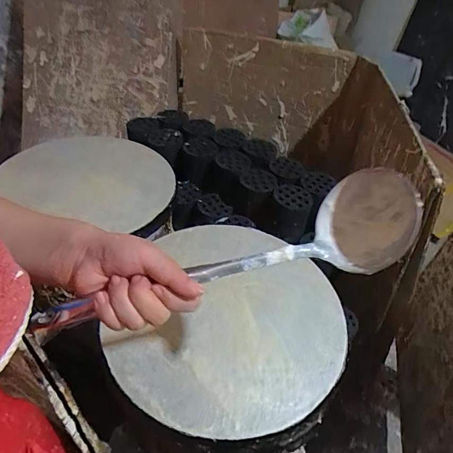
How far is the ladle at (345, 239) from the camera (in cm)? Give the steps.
Endpoints: (46, 329), (399, 173)
Actual size ≈ 33.4 cm
Size in the image = sqrt((399 - 46)^2 + (329 - 173)^2) = 386 px
Focal length ≈ 380 px
Distance = focal length * actual size / size in the image = 380 * 33.4 / 386 = 32.9 cm
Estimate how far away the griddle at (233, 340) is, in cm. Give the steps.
Endpoints: (99, 332), (346, 332)
Actual size ≈ 39.6 cm
Size in the image = 346 - 99 = 247 px
Distance = focal length * actual size / size in the image = 380 * 39.6 / 247 = 60.9 cm
